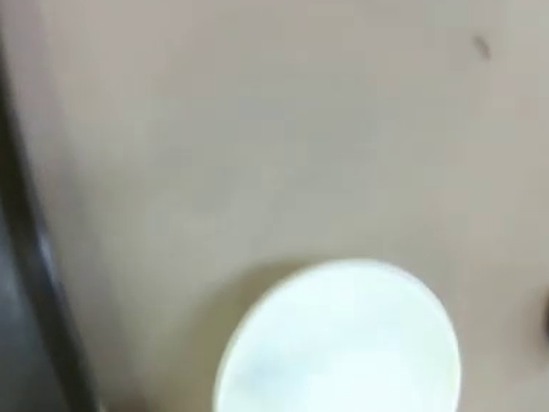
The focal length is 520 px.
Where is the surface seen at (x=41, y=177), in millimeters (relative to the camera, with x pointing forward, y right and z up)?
(202, -96, 14)

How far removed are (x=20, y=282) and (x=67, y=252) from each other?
2.4cm

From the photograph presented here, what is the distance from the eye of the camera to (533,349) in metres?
0.338

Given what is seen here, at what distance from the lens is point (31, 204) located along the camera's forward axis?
19.5cm

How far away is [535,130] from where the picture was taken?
332 millimetres

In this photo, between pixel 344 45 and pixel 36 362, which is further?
pixel 344 45

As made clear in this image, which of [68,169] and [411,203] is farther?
[411,203]

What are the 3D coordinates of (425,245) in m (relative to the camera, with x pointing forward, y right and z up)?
(0.291, 0.086, -0.021)

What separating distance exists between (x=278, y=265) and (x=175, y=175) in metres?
0.065

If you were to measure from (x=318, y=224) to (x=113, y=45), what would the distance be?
12.9cm

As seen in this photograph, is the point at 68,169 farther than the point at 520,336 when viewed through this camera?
No

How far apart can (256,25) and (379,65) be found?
2.89 inches

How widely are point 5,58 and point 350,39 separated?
17.2 centimetres

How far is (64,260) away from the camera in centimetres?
20.5

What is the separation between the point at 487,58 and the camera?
0.312 metres

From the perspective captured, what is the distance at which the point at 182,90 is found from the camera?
230 millimetres

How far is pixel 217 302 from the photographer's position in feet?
0.771

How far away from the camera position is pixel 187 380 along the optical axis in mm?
228

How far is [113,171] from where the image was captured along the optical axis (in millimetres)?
215

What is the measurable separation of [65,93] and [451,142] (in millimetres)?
213

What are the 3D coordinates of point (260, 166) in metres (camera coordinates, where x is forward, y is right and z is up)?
(0.246, -0.006, 0.018)
